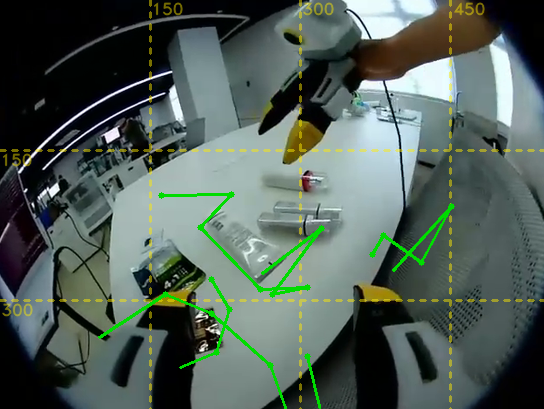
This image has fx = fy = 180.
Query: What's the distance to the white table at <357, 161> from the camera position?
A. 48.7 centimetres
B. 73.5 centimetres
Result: A
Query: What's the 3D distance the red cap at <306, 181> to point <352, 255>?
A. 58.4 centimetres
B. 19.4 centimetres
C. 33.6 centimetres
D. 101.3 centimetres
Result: B
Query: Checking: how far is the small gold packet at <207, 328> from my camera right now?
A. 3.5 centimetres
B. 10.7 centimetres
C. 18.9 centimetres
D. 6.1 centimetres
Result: C
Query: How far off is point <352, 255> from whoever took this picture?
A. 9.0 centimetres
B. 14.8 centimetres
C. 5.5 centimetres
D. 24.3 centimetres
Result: D
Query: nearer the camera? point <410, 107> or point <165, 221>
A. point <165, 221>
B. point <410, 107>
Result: A
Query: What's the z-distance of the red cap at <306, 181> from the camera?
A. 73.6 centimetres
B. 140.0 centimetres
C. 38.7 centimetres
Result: C
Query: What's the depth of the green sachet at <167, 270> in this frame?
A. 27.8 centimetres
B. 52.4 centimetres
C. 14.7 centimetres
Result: A
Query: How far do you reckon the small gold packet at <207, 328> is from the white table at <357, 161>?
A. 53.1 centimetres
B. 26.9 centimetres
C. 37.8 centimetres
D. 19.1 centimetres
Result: A
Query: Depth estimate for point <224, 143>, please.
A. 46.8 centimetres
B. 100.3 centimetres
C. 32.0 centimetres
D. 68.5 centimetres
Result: B
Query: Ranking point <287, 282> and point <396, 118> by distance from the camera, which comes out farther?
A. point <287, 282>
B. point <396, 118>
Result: B
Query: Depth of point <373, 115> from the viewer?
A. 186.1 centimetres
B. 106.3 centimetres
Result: B
